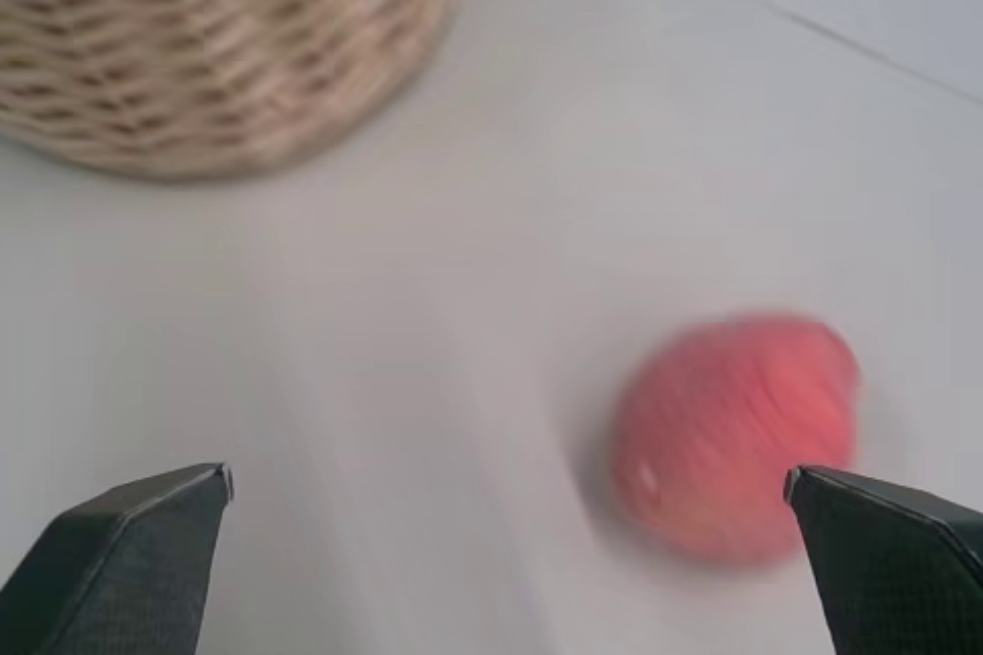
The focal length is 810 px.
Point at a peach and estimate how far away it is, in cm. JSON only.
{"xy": [735, 435], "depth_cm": 17.4}
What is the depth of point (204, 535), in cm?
9.3
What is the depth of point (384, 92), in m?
0.28
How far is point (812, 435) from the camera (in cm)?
17.5
